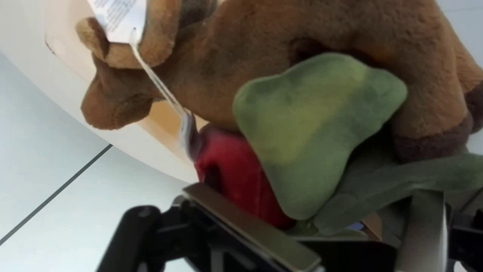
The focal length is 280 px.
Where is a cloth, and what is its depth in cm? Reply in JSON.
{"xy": [309, 110], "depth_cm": 10.4}
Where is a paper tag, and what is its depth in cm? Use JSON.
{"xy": [119, 14], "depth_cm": 11.9}
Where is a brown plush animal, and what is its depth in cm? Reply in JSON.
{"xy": [206, 55], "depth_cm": 12.3}
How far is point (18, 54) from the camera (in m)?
0.510
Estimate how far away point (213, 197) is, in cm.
11.1
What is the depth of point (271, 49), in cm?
11.1
